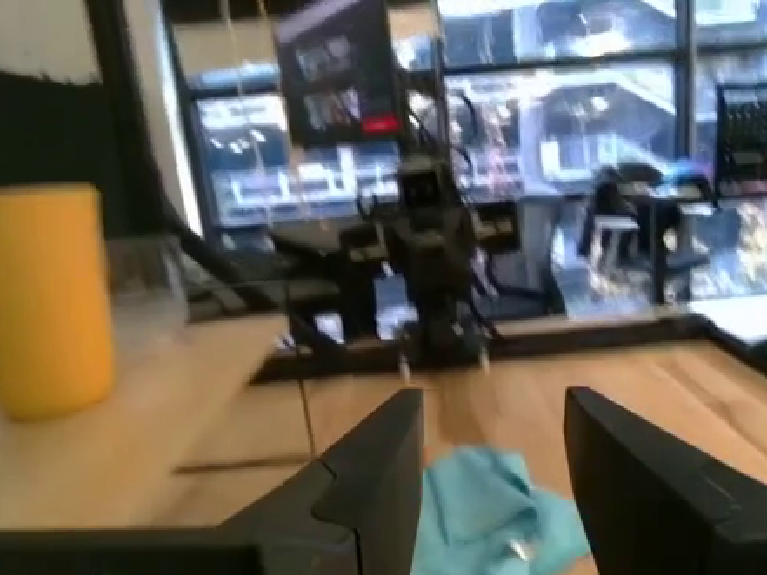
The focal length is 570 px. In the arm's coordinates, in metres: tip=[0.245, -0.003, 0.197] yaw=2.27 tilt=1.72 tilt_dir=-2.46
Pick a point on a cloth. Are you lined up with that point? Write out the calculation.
Cloth: pixel (493, 518)
Where the gripper would land, going straight down: below the image
Offset right in the image ≈ 0.010 m
Offset up in the image ≈ 0.266 m
Image right, in the arm's axes = (cos(yaw), sin(yaw)) = (cos(2.27), sin(2.27)) = (-0.644, 0.765)
Image up, in the arm's axes = (-sin(yaw), cos(yaw)) = (-0.765, -0.644)
Move = offset right × image right + offset up × image up = 0.010 × (-0.644, 0.765) + 0.266 × (-0.765, -0.644) = (-0.210, -0.164) m
Target = tip + move = (0.245, -0.003) + (-0.210, -0.164) = (0.035, -0.167) m
Length of the move = √((-0.210)² + (-0.164)²) = 0.266 m
Lined up (within 0.02 m)? 0.266 ≥ 0.02, so no
